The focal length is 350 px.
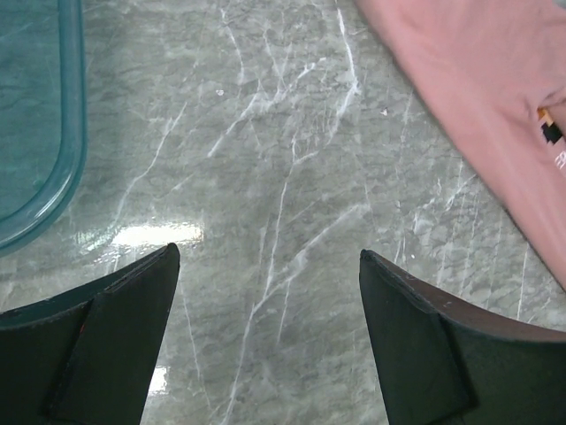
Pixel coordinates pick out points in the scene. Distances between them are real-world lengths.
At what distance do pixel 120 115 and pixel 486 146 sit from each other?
394 millimetres

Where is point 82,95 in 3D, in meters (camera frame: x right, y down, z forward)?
(-0.134, -0.080, 0.230)

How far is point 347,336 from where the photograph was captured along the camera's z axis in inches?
12.96

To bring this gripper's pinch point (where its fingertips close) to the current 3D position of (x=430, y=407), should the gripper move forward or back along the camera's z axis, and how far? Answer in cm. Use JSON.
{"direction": "back", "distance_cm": 6.9}

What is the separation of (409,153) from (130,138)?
28.4cm

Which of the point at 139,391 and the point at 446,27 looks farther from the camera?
the point at 446,27

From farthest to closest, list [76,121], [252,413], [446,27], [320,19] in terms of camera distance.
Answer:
[446,27] > [320,19] > [252,413] > [76,121]

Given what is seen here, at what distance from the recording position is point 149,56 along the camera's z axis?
329 mm

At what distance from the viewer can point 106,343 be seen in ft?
0.296

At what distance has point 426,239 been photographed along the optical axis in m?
0.364

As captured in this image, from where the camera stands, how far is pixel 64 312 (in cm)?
7.9

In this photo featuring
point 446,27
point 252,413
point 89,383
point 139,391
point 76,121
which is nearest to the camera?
point 89,383

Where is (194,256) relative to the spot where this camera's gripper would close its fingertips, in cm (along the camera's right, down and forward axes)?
(-7.2, 1.9, 16.0)

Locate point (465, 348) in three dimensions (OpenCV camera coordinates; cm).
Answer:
(3.4, 2.5, 6.4)

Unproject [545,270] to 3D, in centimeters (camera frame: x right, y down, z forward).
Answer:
(30.2, 6.4, 39.3)

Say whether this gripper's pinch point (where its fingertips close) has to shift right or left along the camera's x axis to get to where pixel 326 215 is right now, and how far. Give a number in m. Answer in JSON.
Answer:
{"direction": "right", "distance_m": 0.050}

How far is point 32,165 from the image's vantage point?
29.1 centimetres

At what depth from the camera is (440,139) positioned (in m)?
0.388

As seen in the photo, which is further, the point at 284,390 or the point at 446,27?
the point at 446,27

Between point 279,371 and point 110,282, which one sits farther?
point 279,371

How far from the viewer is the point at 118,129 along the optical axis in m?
0.312

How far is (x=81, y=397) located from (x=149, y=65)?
319mm

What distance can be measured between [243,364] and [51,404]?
251 mm

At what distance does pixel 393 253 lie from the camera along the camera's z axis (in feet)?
1.159

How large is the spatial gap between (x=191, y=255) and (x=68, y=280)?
3.98 inches

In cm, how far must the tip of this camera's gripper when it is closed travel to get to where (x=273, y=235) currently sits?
17.9
